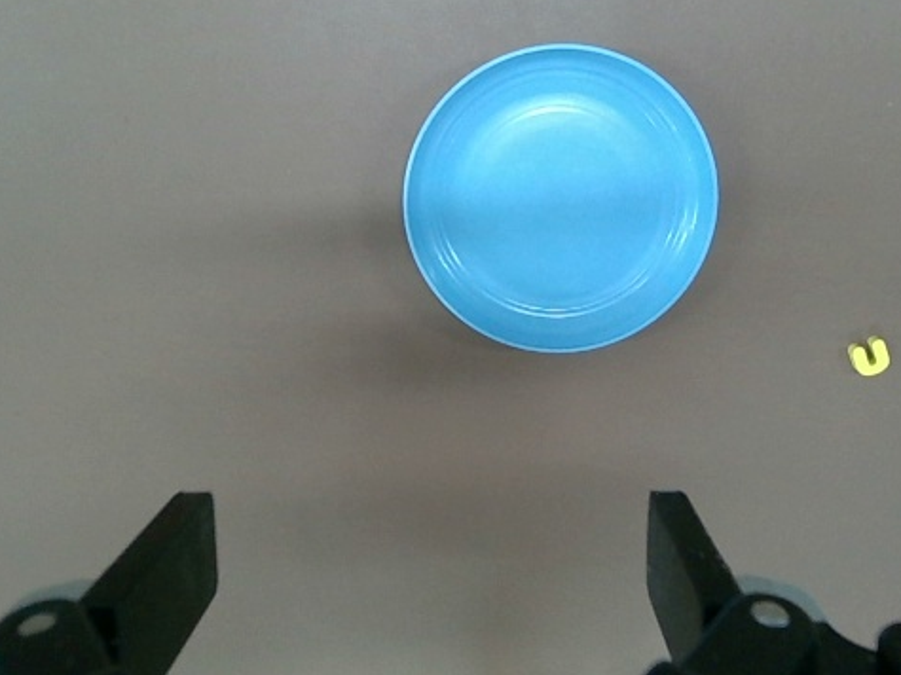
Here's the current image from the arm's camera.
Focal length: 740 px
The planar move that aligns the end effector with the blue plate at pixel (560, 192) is six centimetres right and six centimetres up.
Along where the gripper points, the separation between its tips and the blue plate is thirty-two centimetres.
